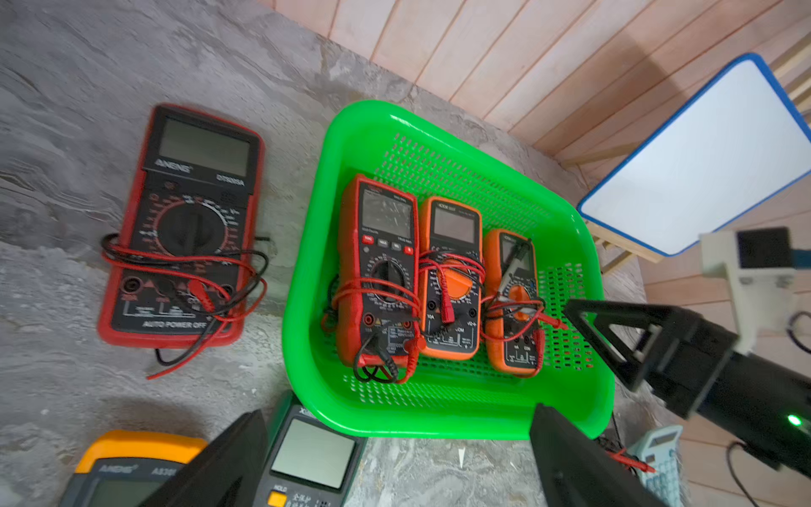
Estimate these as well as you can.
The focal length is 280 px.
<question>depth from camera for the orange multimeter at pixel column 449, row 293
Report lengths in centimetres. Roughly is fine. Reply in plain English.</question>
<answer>Measured from the camera, the orange multimeter at pixel column 449, row 293 is 31 cm away.</answer>
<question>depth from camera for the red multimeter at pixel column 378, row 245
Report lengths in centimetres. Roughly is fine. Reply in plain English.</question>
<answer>Measured from the camera, the red multimeter at pixel column 378, row 245 is 27 cm away.</answer>
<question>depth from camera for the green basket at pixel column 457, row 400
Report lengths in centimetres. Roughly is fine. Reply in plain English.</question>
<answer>Measured from the camera, the green basket at pixel column 457, row 400 is 26 cm away.</answer>
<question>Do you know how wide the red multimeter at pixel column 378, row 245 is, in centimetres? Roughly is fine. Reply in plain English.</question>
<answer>The breadth of the red multimeter at pixel column 378, row 245 is about 7 cm.</answer>
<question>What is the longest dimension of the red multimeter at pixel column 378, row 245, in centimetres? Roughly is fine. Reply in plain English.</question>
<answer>The length of the red multimeter at pixel column 378, row 245 is about 16 cm.</answer>
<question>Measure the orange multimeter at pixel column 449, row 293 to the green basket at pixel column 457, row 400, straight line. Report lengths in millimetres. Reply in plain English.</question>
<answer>Going straight from the orange multimeter at pixel column 449, row 293 to the green basket at pixel column 457, row 400 covers 98 mm.</answer>
